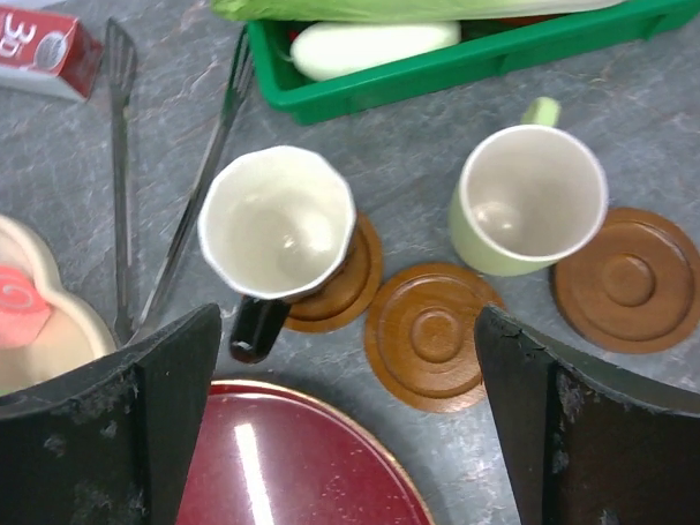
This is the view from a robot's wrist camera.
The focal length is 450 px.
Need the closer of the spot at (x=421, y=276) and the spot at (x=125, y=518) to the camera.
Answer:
spot at (x=125, y=518)
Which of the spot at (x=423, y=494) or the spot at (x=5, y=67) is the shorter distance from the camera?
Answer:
spot at (x=423, y=494)
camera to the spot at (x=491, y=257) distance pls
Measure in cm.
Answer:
27.2
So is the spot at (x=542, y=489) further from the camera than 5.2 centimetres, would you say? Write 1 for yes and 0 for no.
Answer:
1
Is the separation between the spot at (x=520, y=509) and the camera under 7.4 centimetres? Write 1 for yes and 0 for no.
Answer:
0
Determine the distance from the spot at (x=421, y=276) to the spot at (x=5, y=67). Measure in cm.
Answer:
38.1
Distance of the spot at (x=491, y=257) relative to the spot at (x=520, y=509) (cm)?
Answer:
17.7
